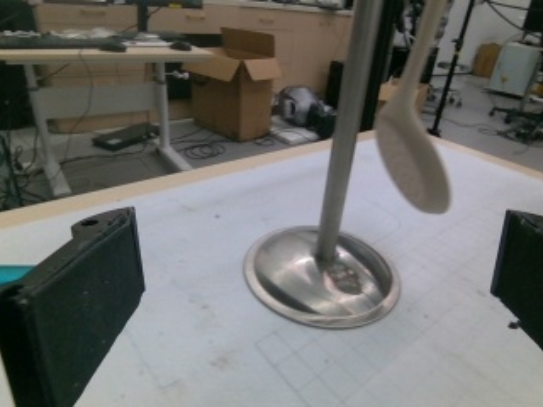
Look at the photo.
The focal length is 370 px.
In this picture, how far from the camera is the metal stand at (350, 128)?
A. 0.129 m
B. 0.618 m
C. 0.282 m
D. 0.059 m
C. 0.282 m
Which is nearest the camera out of the spot at pixel (530, 73) and the spot at pixel (97, 299)?
A. the spot at pixel (530, 73)
B. the spot at pixel (97, 299)
B. the spot at pixel (97, 299)
Between the spot at pixel (453, 128) and the spot at pixel (41, 34), which is nearer the lens?
A. the spot at pixel (453, 128)
B. the spot at pixel (41, 34)
B. the spot at pixel (41, 34)
How far away from the viewer does the spot at pixel (22, 345) sit?
A. 0.055 m
B. 0.221 m
C. 0.139 m
D. 0.088 m
A. 0.055 m
Is the spot at pixel (31, 173) nearer the camera than the spot at pixel (63, 214) is?
A. Yes
B. No
B. No
